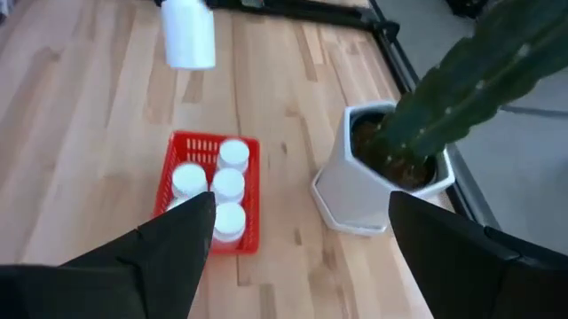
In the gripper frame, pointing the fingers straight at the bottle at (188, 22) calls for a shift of 8 centimetres left and 8 centimetres up.
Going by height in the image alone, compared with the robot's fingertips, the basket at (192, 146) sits higher.
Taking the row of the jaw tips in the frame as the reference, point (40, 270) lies below it.
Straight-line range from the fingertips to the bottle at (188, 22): 18 centimetres.
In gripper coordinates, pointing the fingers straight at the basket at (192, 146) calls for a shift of 13 centimetres left and 6 centimetres down.
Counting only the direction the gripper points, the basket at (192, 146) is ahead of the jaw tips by 26 centimetres.
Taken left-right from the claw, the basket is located 13 centimetres left.
